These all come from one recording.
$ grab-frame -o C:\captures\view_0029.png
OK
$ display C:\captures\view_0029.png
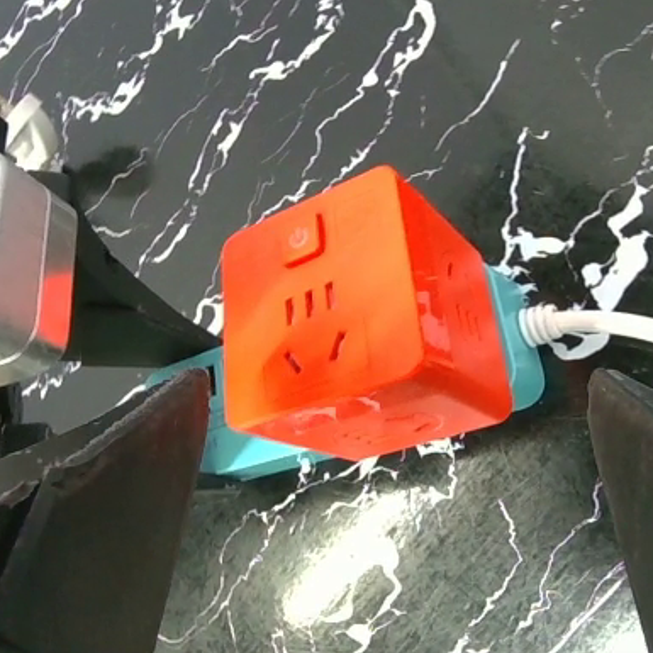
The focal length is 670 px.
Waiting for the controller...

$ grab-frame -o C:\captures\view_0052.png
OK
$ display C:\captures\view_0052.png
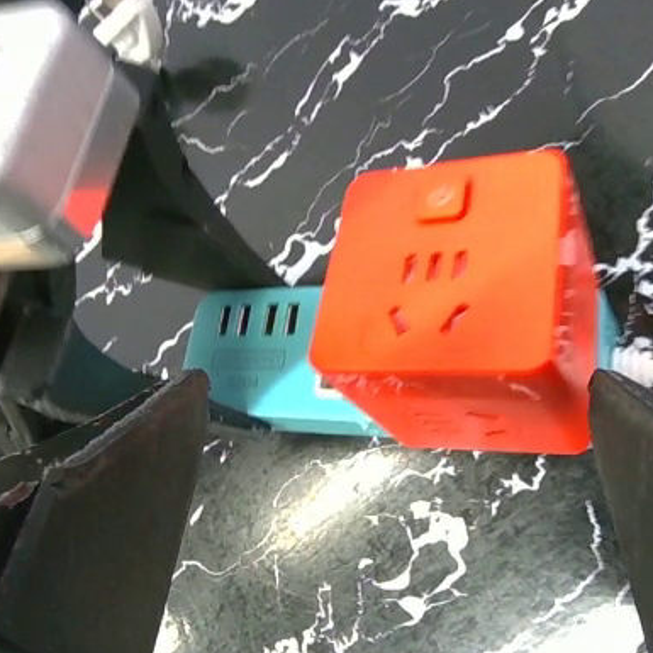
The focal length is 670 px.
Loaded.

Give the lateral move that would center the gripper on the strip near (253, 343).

left by 5.4 cm

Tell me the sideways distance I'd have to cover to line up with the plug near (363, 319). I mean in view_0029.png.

left by 0.8 cm

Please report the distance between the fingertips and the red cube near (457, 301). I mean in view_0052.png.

around 2.4 cm

